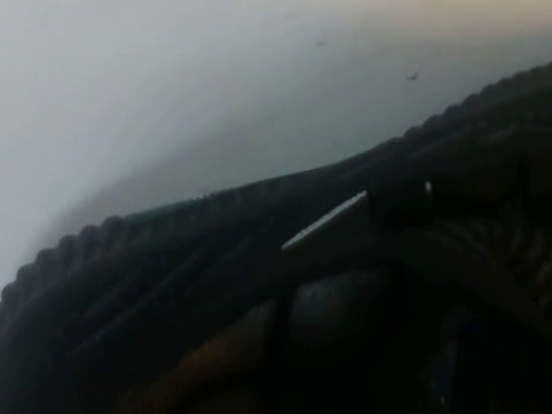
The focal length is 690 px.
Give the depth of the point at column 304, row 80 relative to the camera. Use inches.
7.8 in

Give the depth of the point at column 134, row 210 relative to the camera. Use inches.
7.9 in

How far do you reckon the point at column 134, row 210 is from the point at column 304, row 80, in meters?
0.062 m

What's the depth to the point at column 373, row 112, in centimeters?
19.9 cm

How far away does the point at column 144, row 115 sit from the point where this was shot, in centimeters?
19.9 cm

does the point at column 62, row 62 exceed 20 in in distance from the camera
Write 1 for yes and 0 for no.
0

